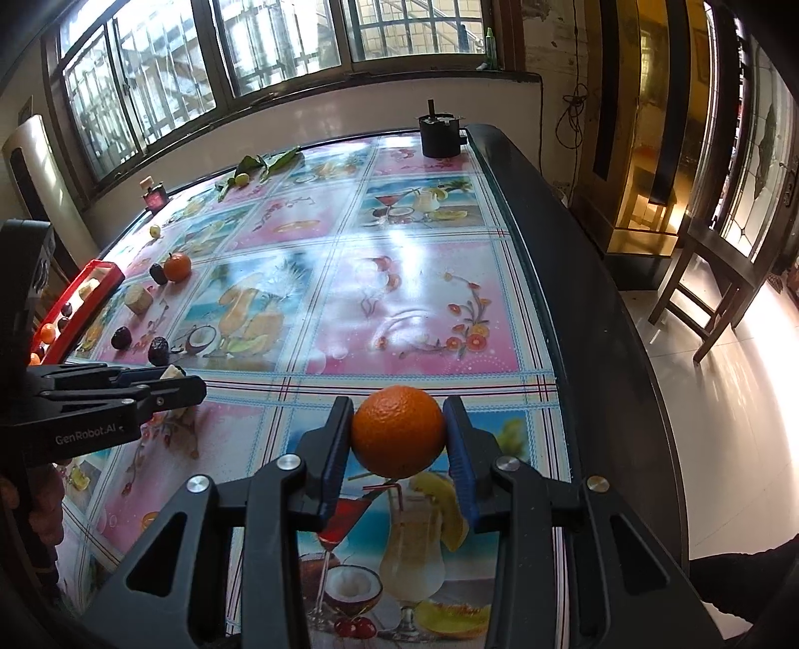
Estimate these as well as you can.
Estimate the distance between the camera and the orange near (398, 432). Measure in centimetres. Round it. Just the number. 10
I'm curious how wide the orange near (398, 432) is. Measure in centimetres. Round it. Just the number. 3
